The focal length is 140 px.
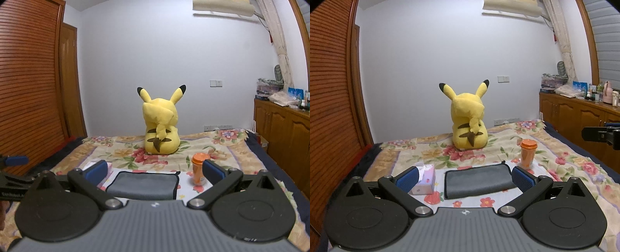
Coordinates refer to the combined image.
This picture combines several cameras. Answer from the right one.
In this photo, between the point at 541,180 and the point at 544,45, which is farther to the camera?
the point at 544,45

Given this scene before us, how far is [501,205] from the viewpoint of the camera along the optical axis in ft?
1.498

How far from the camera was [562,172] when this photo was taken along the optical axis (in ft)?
1.912

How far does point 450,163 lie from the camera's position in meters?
0.799

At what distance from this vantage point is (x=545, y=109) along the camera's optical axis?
72.94 inches

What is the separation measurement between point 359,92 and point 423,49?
40.18 inches

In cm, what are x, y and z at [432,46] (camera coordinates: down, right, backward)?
(-111.4, -43.1, -154.3)

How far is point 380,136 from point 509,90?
76.69 inches

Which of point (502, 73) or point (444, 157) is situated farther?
point (502, 73)

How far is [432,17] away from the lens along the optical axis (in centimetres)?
139.0

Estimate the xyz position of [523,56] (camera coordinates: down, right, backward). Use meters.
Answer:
(-1.096, 0.797, -1.712)

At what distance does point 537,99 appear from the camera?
194.7cm

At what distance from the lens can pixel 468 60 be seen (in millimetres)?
1669

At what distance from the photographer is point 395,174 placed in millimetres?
684

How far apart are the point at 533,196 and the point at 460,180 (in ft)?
1.821

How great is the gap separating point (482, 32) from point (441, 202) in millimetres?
1942

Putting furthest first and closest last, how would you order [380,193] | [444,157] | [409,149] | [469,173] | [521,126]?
[521,126]
[409,149]
[444,157]
[469,173]
[380,193]
